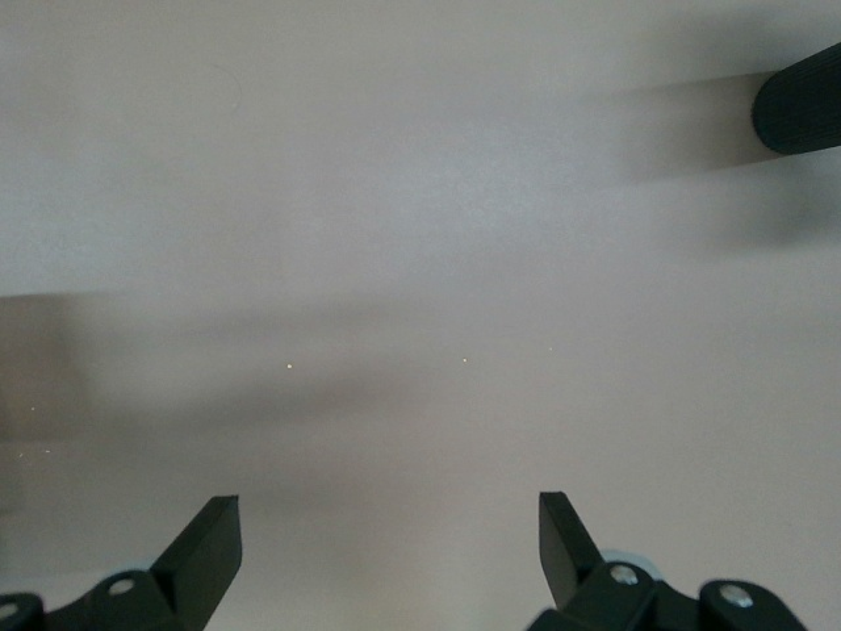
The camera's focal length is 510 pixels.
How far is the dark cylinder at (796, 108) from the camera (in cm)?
50.4
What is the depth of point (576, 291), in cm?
59.7
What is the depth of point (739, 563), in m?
0.651
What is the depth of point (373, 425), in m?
0.616
